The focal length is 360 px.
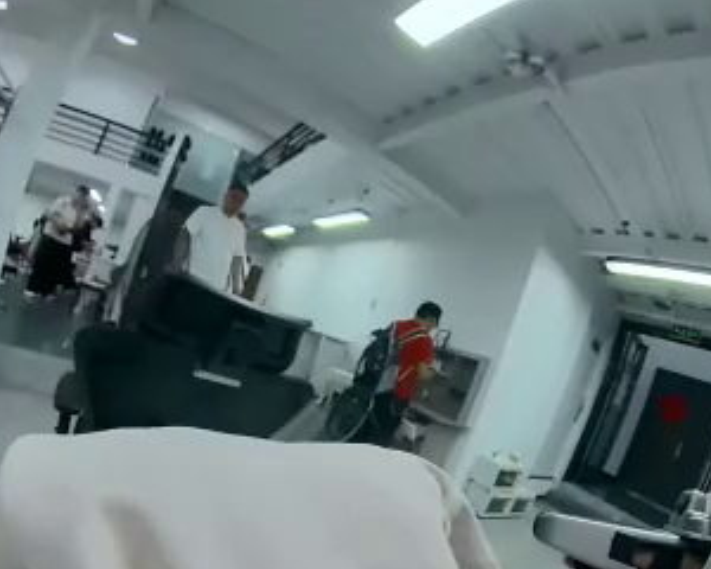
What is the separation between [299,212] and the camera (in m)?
5.473

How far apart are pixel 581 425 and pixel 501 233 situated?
305.1 cm

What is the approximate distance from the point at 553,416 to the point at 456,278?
193.0 centimetres

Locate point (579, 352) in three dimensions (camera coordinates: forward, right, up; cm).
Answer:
(373.3, 256.9, -66.6)

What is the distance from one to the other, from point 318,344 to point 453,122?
3.061 metres

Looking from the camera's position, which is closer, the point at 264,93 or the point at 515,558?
the point at 515,558

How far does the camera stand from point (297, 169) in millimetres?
4430

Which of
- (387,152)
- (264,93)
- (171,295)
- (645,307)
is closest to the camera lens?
(171,295)

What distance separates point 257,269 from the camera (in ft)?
15.100

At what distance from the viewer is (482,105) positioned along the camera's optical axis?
216.6cm

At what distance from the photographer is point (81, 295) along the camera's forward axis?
355.3cm

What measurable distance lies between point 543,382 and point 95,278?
16.694 feet

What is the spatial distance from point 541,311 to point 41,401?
407.3cm

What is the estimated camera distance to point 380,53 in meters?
2.284

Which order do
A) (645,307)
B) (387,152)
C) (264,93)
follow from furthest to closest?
1. (645,307)
2. (387,152)
3. (264,93)

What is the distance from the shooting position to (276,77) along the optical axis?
2624 millimetres

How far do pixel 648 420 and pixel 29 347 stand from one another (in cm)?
794.5

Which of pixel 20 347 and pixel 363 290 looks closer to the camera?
pixel 20 347

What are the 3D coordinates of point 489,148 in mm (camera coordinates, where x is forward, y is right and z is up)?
(2847, 1066, 1116)

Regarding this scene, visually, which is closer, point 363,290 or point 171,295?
point 171,295

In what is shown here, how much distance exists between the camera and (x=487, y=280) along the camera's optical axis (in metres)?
3.236

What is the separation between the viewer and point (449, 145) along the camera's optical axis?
3032 millimetres

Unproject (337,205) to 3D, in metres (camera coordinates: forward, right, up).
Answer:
(5.076, -0.239, 1.113)
